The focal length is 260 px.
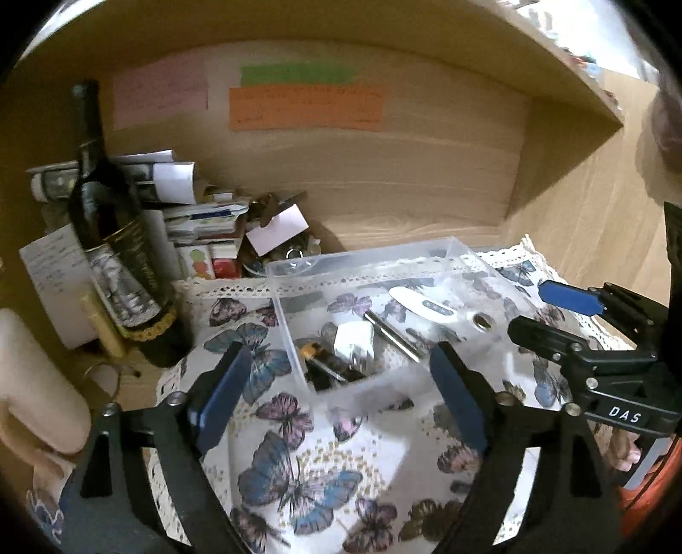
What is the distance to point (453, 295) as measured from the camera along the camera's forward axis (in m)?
0.36

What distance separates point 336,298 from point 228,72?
1.091 feet

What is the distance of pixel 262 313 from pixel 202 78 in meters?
0.32

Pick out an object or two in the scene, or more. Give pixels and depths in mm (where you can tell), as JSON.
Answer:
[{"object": "clear plastic box", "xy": [294, 336]}, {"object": "dark wine bottle", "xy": [114, 238]}, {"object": "metal rod", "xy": [394, 333], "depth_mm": 280}, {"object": "white charger plug", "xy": [354, 336], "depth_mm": 246}, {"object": "pale cylinder", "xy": [39, 383]}, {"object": "white thermometer", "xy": [422, 304], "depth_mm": 310}]

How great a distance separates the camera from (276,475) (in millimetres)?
160

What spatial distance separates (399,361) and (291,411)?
0.403 feet

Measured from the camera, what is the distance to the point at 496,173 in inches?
16.39

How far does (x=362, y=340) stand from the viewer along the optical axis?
24.0 cm

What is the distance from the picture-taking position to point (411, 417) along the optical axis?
211 mm

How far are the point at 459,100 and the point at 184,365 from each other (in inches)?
20.54

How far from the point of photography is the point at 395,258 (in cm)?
34.7

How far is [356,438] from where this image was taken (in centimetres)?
19.3

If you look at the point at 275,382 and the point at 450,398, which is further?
the point at 275,382

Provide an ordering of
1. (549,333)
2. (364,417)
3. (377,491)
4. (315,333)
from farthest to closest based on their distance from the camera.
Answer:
(315,333), (364,417), (377,491), (549,333)

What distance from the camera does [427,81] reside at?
0.29m

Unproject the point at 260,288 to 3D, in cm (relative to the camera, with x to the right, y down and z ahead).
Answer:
(-9.6, 1.6, 30.3)

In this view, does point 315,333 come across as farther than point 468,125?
No

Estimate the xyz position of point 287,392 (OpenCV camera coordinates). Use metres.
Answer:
(-0.050, 0.108, 0.223)
